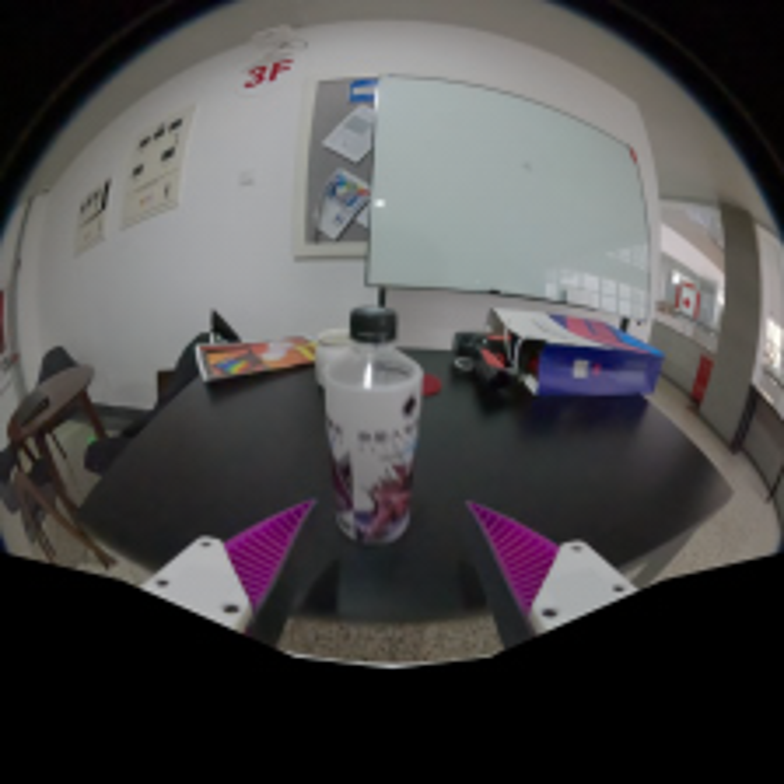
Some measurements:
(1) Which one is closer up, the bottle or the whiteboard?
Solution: the bottle
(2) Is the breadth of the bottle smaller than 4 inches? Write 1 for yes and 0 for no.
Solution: 1
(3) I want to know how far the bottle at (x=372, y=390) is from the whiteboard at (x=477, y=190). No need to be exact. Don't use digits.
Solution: thirty-eight inches
